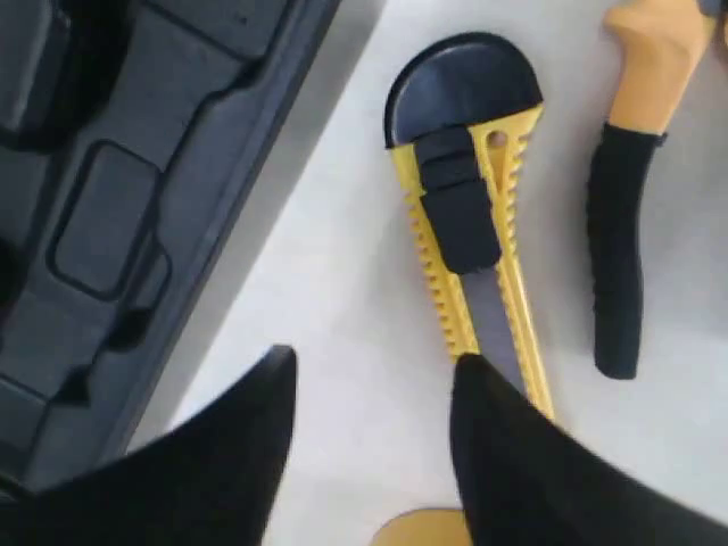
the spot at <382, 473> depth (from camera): 179 mm
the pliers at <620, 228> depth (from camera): 134 mm
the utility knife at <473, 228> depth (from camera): 136 mm
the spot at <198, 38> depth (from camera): 135 mm
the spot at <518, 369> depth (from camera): 152 mm
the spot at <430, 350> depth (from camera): 162 mm
